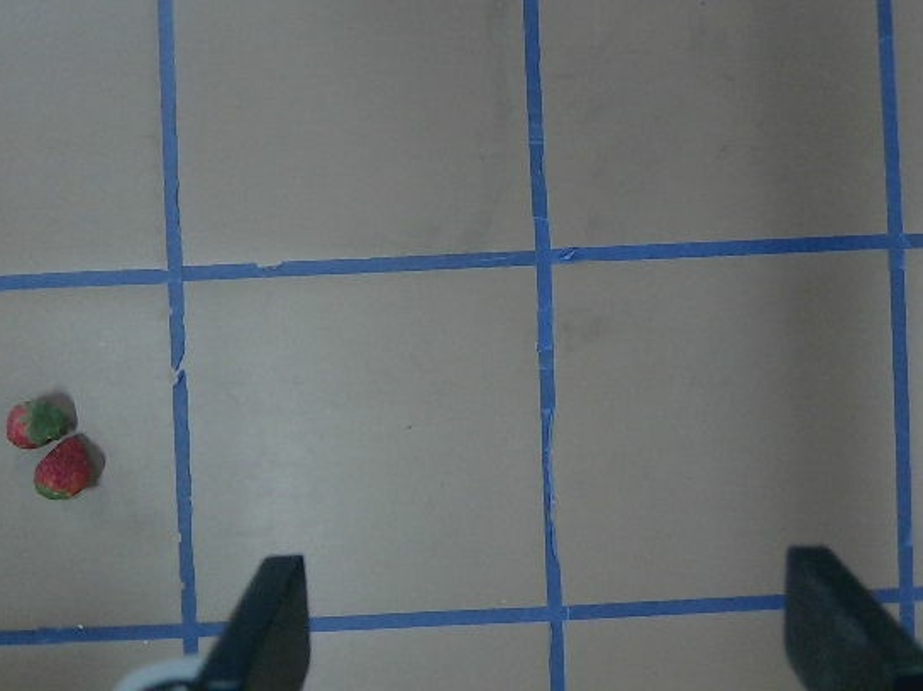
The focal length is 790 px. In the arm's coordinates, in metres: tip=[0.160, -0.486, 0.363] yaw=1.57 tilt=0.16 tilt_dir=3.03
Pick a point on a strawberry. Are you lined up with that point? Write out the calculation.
Strawberry: at (36, 420)
Where the gripper would land: (497, 404)
Offset right in the picture ≈ -0.291 m
Offset up in the picture ≈ -0.002 m
Picture right, in the arm's axes = (cos(yaw), sin(yaw)) = (cos(1.57), sin(1.57)) = (0.001, 1.000)
Picture up, in the arm's axes = (-sin(yaw), cos(yaw)) = (-1.000, 0.001)
Move = offset right × picture right + offset up × picture up = -0.291 × (0.001, 1.000) + (-0.002) × (-1.000, 0.001) = (0.002, -0.291) m
Target = tip + move = (0.160, -0.486) + (0.002, -0.291) = (0.162, -0.777) m
Distance to move = √(0.002² + (-0.291)²) = 0.291 m
Lined up (within 0.02 m)? 0.291 ≥ 0.02, so no
